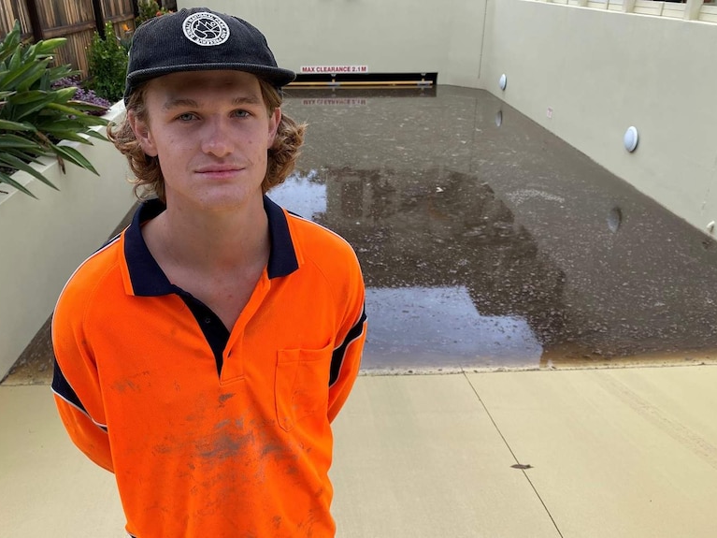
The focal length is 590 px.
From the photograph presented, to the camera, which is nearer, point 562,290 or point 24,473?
point 24,473

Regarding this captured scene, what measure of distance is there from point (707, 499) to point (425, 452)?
1177mm

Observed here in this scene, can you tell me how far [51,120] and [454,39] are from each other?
33.0ft

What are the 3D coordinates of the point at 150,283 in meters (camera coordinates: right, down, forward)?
(-0.42, 0.03, 1.17)

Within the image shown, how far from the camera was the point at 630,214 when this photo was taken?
5.84 metres

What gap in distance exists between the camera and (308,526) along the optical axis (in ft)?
4.70

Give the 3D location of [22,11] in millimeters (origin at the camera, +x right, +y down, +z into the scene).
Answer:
(-3345, -2562, 5778)

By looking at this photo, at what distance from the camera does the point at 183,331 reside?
1.18m

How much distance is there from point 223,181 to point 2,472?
214 cm

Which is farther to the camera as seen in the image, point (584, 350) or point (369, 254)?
point (369, 254)

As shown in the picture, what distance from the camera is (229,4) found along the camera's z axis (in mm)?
12272

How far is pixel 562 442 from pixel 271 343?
2050 millimetres

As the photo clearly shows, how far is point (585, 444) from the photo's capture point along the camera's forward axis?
2.79 meters

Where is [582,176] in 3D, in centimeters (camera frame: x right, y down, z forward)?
(264, -109, 698)

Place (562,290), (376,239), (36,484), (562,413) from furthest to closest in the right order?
1. (376,239)
2. (562,290)
3. (562,413)
4. (36,484)

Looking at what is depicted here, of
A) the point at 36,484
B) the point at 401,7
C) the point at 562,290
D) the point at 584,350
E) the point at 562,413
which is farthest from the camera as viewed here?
the point at 401,7

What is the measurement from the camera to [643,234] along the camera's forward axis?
5.35 m

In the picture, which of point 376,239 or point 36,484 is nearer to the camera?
point 36,484

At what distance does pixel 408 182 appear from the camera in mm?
6665

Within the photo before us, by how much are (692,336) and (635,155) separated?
3437 millimetres

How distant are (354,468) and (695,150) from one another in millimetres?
4723

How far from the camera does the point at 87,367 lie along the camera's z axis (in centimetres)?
125

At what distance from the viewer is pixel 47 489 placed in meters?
2.43
